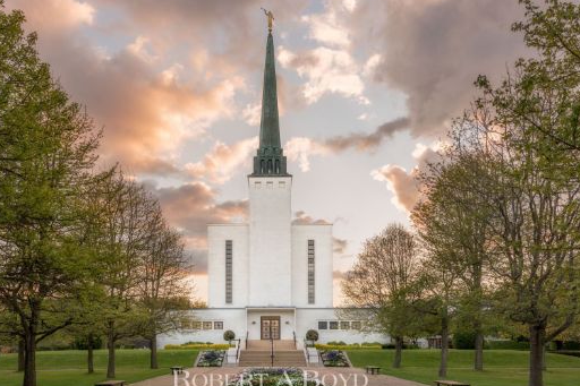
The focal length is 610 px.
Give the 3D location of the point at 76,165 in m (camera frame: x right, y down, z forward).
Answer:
(-7.66, -0.98, 21.84)

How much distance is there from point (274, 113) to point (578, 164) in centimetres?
5967

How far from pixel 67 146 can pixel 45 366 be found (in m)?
29.8

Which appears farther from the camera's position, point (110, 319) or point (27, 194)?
point (110, 319)

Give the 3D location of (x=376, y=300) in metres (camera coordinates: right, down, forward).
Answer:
(6.40, 7.97, 45.65)

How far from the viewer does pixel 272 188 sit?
2662 inches

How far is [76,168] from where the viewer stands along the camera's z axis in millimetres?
21867

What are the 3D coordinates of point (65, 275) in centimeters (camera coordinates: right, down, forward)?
(-685, 252, 1850)

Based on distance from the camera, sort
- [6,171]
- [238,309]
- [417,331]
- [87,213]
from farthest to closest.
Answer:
[238,309] → [417,331] → [87,213] → [6,171]

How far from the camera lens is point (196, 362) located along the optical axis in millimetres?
44367

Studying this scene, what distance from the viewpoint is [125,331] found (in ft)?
115

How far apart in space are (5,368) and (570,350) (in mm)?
52071

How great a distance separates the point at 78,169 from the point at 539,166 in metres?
15.7

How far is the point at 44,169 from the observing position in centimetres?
1853

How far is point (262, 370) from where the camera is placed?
3502 centimetres

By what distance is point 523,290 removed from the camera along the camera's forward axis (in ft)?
74.4

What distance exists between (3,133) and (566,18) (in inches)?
511

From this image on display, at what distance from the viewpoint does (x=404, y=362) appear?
157ft

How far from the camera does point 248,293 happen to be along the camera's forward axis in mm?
65721

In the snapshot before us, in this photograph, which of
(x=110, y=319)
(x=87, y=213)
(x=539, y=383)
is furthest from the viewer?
(x=110, y=319)

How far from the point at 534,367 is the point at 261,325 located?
41.7 metres

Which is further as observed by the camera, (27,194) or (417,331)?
(417,331)

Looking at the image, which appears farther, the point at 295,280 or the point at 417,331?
the point at 295,280
